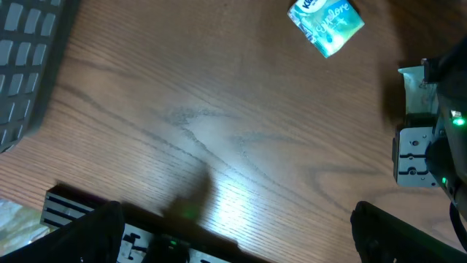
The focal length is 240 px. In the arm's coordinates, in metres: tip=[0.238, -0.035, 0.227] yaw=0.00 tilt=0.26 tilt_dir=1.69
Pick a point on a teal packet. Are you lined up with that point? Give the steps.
Teal packet: at (328, 20)
Where the gripper would land: (239, 122)
Gap right in the picture: about 0.101 m
Gap up in the picture: about 0.125 m
Picture right, in the arm's axes = (cos(yaw), sin(yaw)) = (cos(0.00), sin(0.00)) = (1.000, 0.000)
Picture up, in the arm's axes = (-sin(yaw), cos(yaw)) = (0.000, 1.000)
Move = gap right * picture right + gap up * picture up = 0.101 * (1.000, 0.000) + 0.125 * (0.000, 1.000) = (0.101, 0.125) m
New position = tip + move = (0.238, -0.035) + (0.101, 0.125) = (0.339, 0.090) m
Distance to move = sqrt(0.101^2 + 0.125^2) = 0.161 m
Lined up (within 0.02 m)? 0.161 >= 0.02, so no
